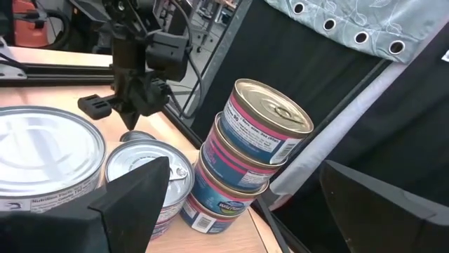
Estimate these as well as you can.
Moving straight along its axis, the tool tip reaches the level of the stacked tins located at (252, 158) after eighty-six millimetres.
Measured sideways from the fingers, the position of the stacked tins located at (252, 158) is fourteen millimetres right.
